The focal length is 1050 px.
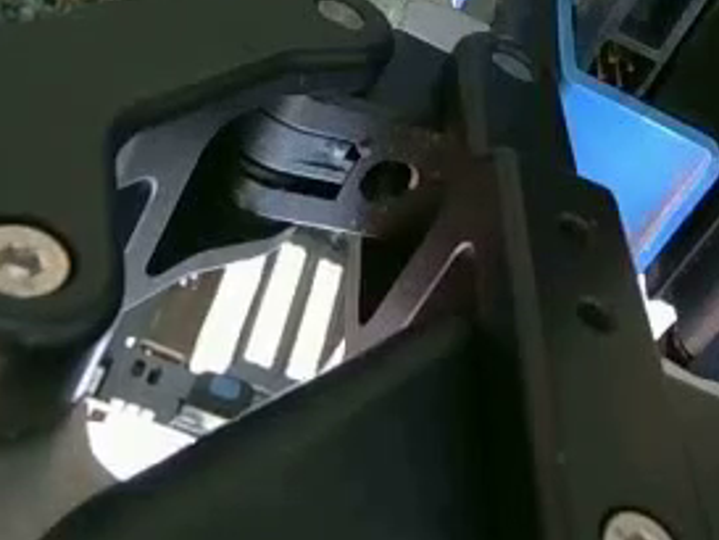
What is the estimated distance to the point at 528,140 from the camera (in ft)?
0.330

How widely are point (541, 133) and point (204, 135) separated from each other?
0.107 feet

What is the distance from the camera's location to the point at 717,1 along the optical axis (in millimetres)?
121

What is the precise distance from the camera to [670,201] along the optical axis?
13.3 cm

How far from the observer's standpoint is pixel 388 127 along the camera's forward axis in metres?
0.108

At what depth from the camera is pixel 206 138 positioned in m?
0.097

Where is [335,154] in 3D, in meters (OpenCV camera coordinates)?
(-0.002, -0.012, 0.109)

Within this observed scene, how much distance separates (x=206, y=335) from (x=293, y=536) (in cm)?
44.0

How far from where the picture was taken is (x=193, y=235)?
110 millimetres

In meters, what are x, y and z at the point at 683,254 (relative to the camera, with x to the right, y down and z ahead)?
(0.043, -0.002, 0.135)

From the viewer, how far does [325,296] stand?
545mm

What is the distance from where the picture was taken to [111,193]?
0.256 feet

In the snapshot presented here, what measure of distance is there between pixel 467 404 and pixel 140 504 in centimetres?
2.5

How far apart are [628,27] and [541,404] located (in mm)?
73

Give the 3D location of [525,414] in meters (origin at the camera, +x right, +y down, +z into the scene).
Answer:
(0.011, 0.010, 0.072)

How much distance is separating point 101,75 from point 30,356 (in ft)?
0.093

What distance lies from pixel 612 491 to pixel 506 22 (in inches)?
3.17

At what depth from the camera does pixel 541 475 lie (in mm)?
68
